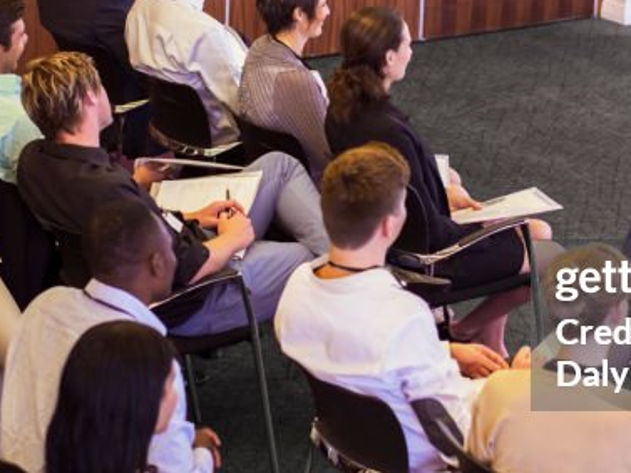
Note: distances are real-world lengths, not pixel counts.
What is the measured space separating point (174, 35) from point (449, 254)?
4.60 ft

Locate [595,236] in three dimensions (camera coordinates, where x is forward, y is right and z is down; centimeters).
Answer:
(657, 97, 0)

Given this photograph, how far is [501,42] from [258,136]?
402 centimetres

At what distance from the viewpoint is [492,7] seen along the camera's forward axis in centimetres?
936

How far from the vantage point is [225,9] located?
8517 mm

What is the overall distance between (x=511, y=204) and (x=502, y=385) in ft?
5.12

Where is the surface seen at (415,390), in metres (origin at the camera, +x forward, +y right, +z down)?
(3.82, 0.20, 0.31)

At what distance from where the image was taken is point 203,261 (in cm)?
459

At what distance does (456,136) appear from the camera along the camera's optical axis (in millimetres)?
7704

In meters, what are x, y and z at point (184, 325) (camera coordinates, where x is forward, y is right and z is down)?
(4.73, -0.32, 0.22)

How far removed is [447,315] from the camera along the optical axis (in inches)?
199

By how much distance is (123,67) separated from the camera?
6.24 metres

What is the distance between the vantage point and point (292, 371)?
5584 mm

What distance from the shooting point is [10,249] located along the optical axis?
493 cm

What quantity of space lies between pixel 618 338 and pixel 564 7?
19.1 ft

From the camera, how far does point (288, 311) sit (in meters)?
3.90

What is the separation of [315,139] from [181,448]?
75.6 inches
